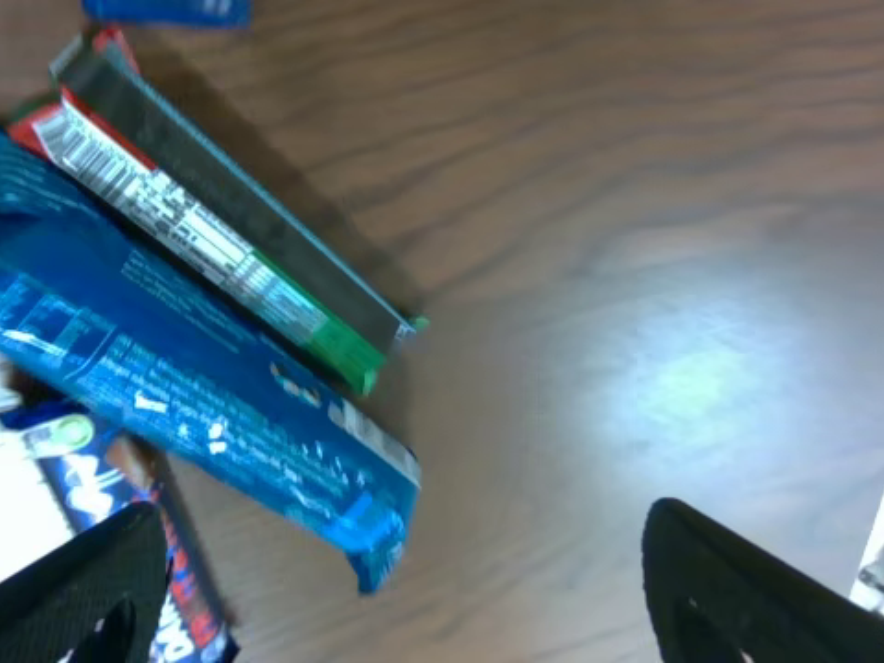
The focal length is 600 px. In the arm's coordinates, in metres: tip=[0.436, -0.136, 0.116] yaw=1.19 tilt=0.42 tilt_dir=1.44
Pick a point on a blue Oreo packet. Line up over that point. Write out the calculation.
Blue Oreo packet: at (15, 264)
Going straight down, the gripper lands at: (270, 348)
Offset right in the image ≈ -0.060 m
Offset up in the image ≈ 0.033 m
Image right, in the arm's axes = (cos(yaw), sin(yaw)) = (cos(1.19), sin(1.19)) = (0.372, 0.928)
Image up, in the arm's axes = (-sin(yaw), cos(yaw)) = (-0.928, 0.372)
Move = offset right × image right + offset up × image up = -0.060 × (0.372, 0.928) + 0.033 × (-0.928, 0.372) = (-0.053, -0.043) m
Goal = tip + move = (0.436, -0.136) + (-0.053, -0.043) = (0.383, -0.179) m
Distance to move = √((-0.053)² + (-0.043)²) = 0.068 m
Lined up to begin with (within 0.02 m)? 0.068 ≥ 0.02, so no
